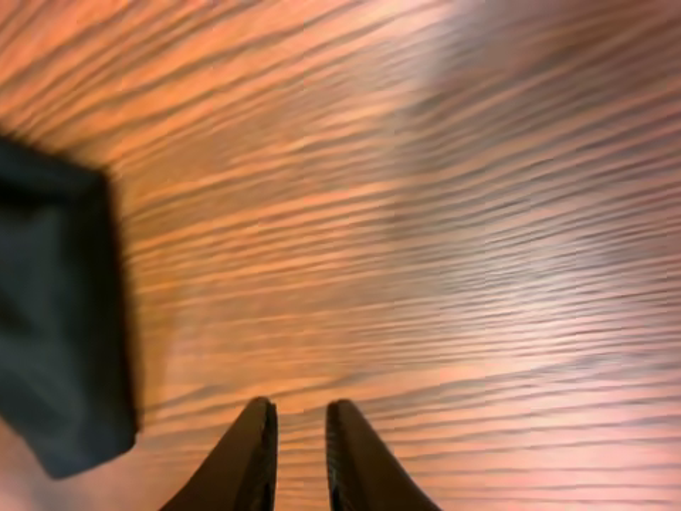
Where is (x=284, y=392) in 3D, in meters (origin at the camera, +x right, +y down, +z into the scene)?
(-0.025, 0.061, 0.202)

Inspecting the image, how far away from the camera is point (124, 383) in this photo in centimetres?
23.9

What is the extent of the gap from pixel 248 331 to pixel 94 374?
9.9 cm

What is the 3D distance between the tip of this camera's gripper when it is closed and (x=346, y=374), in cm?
9.1

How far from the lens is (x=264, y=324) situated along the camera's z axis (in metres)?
0.185

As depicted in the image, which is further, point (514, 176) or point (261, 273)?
point (261, 273)

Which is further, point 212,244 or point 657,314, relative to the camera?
point 212,244

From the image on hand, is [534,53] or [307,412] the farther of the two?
[307,412]

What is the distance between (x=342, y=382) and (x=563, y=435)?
0.080 metres

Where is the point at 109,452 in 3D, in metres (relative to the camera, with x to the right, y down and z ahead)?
(-0.139, 0.119, 0.266)

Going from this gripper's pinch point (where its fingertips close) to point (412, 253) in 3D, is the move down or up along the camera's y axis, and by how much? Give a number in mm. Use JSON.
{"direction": "up", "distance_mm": 35}

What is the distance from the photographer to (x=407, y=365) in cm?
17.2

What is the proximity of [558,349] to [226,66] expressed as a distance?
0.134m

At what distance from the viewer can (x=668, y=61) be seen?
10.5 cm

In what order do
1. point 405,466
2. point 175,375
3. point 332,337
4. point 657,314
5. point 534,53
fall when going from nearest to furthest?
point 534,53 < point 657,314 < point 332,337 < point 405,466 < point 175,375

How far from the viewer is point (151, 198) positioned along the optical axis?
17.0cm

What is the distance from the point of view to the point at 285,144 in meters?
0.142

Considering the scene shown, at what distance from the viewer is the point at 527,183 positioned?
12.7cm

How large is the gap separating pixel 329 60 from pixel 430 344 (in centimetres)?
9.9

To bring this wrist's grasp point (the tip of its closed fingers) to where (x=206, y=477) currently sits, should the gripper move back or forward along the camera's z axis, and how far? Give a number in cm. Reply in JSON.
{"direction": "back", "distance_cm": 3.5}

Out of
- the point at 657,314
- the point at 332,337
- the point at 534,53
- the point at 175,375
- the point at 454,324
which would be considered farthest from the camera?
the point at 175,375

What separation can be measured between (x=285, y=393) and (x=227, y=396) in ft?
0.111

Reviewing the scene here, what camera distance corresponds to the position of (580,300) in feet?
0.455

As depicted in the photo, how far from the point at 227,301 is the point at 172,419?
103 mm

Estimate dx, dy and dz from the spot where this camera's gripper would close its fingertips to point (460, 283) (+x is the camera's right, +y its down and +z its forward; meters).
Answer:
(0.046, -0.026, 0.053)

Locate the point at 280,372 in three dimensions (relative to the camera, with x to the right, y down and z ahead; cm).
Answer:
(-2.6, 5.0, 19.7)

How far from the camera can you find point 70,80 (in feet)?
0.507
